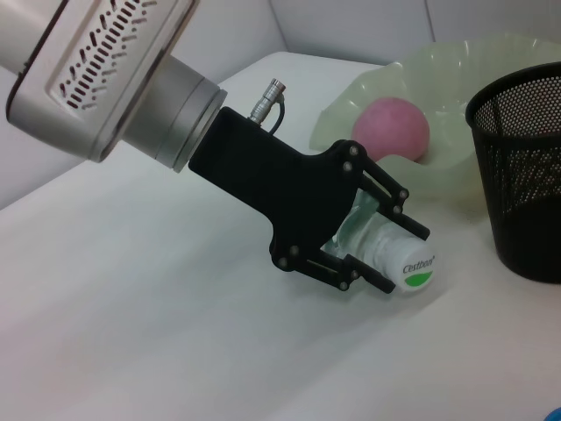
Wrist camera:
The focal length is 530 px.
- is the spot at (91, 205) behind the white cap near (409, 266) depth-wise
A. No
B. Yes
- B.
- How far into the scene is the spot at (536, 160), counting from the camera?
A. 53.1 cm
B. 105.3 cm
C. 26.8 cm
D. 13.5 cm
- C.
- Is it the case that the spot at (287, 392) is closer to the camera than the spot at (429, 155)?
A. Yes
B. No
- A.
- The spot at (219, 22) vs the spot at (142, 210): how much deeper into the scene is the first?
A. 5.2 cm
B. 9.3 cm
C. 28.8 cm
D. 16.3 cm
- C.
